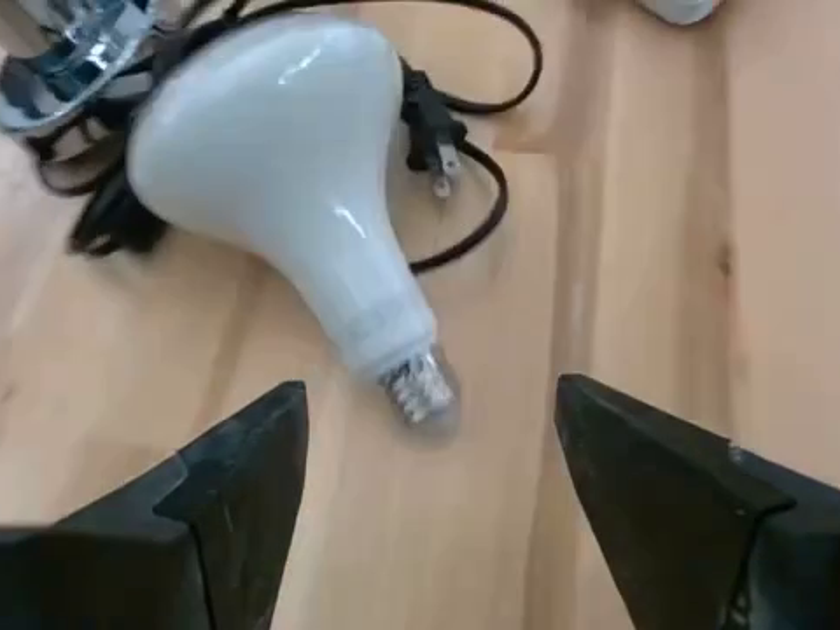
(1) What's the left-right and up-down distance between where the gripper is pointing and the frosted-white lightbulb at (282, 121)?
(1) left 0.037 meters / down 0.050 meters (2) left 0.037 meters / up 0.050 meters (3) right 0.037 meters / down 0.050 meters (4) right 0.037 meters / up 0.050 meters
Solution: 2
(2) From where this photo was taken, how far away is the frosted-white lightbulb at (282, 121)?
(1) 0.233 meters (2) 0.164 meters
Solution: 2
